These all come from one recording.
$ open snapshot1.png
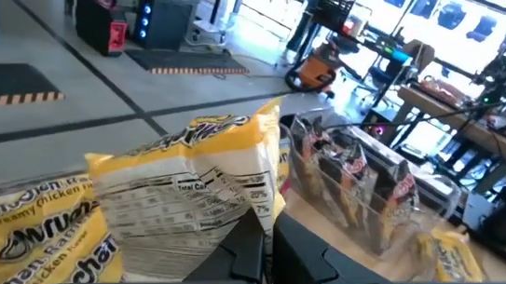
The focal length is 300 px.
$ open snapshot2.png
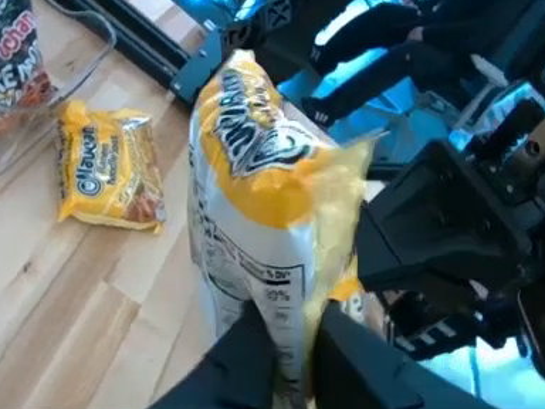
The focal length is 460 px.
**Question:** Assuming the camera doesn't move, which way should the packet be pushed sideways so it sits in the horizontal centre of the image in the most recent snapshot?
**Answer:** Right.

